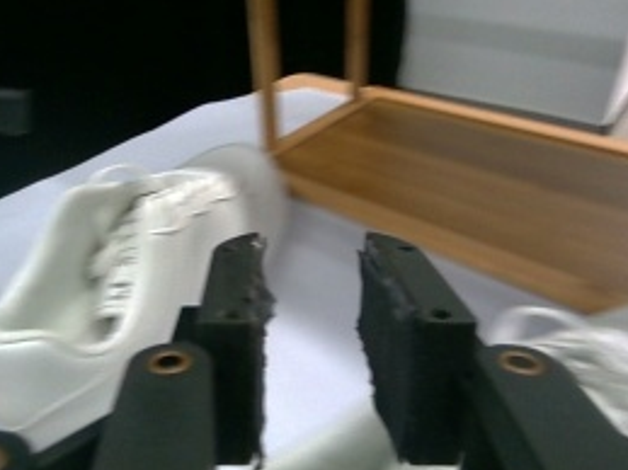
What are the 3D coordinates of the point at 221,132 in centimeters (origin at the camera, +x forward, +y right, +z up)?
(55.4, -9.8, 10.9)

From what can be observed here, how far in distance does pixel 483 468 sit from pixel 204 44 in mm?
1523

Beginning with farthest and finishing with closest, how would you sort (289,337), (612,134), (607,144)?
(612,134), (607,144), (289,337)

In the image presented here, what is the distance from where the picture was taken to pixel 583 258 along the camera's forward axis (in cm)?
36.5

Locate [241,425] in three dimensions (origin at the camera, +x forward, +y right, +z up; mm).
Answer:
(79, -11, -29)

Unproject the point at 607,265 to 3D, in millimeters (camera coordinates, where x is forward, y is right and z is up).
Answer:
(358, 189, -20)

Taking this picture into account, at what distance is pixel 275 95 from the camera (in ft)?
1.555

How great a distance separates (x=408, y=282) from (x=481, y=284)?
0.284m

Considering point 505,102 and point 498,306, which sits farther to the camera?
point 505,102

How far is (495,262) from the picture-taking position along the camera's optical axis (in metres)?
0.358

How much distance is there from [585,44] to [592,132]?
0.283m

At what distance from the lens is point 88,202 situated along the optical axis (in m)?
0.284

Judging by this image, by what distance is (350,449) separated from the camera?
0.175m

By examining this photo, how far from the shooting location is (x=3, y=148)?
1.134 m

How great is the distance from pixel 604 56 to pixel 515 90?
0.923 ft

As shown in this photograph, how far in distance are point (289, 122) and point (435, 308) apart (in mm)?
512

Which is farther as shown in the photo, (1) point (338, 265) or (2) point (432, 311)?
(1) point (338, 265)

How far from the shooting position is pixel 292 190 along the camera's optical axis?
0.446 metres

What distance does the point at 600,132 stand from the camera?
1811 millimetres

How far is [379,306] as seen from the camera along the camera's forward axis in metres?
0.092

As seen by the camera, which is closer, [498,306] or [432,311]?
[432,311]

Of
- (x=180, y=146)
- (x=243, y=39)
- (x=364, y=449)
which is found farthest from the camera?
(x=243, y=39)

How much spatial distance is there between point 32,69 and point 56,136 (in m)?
0.165
